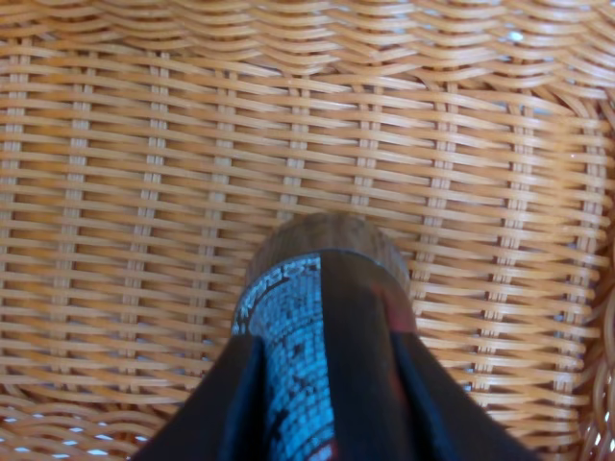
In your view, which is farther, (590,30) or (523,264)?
(523,264)

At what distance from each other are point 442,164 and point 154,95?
0.090 meters

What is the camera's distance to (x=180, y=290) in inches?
7.16

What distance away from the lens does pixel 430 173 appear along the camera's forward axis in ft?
0.568

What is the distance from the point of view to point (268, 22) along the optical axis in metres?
0.159

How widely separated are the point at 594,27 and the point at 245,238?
0.110 meters

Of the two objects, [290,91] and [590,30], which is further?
[290,91]

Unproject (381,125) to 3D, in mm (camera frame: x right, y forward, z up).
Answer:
(23, 174, 33)

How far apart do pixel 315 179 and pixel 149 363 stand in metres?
0.078

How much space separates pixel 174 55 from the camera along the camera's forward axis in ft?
0.590

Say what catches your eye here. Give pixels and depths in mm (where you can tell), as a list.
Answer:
- bottle (288,307)
- woven basket floor (116,191): 182 mm

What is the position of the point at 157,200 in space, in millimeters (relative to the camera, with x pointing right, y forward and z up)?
(-46, 181, 11)

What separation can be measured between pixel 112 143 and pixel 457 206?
10.8 cm

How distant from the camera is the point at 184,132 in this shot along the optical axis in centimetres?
18.0

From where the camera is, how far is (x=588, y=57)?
0.157m

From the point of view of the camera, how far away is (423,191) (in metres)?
0.174

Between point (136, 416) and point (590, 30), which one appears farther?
point (136, 416)

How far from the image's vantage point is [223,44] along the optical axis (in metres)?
0.170
